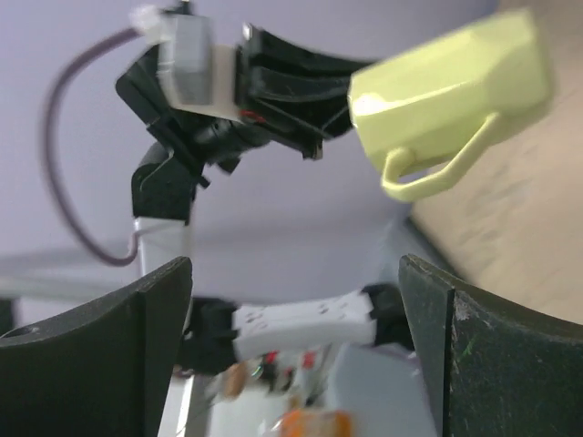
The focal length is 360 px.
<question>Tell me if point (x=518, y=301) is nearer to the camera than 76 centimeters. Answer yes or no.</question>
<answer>yes</answer>
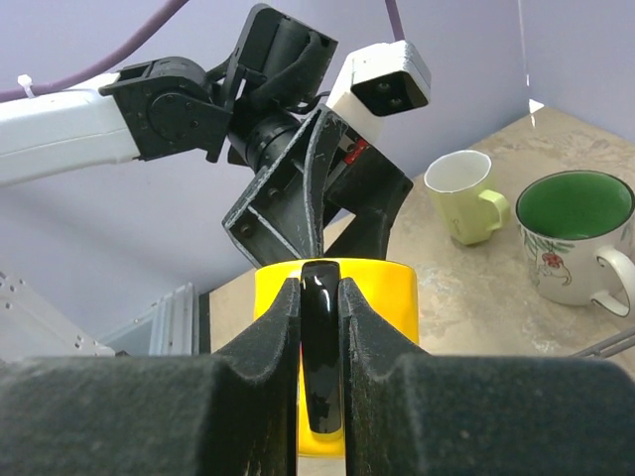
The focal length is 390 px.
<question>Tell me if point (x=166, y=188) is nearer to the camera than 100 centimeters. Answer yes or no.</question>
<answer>yes</answer>
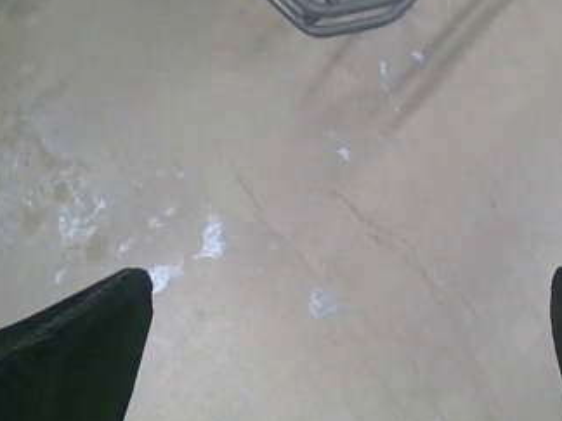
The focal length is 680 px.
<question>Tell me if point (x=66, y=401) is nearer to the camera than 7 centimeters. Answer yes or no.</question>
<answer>no</answer>
